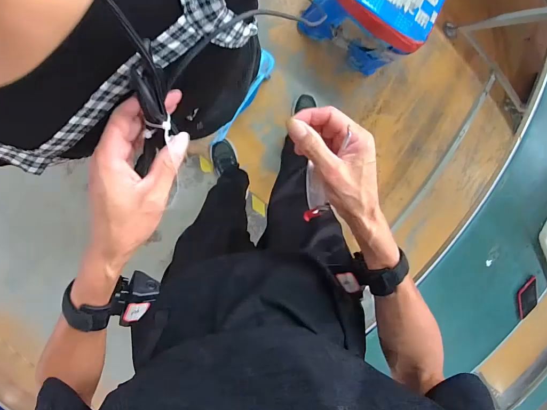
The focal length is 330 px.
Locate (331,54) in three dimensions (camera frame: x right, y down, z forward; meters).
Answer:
(0.259, -0.576, 1.197)

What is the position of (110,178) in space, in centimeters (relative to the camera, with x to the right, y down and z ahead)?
(-12.4, -1.9, 22.9)

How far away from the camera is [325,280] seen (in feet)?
1.45

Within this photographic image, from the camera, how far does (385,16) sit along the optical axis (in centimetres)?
72.4

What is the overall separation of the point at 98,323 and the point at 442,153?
160.7cm

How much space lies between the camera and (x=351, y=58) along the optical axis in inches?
47.00

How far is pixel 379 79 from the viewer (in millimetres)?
1253

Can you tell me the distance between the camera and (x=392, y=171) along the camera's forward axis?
1437mm

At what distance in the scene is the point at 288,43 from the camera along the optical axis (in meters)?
1.19

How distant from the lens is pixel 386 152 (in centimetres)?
139.4

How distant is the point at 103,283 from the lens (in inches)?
9.95

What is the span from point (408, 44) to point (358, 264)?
0.68 meters

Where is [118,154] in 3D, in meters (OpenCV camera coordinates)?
(-0.121, -0.039, 0.235)

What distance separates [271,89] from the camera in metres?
1.26

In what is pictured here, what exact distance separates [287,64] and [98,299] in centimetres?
117.4

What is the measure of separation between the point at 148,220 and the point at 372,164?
0.22m

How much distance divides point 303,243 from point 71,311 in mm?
349
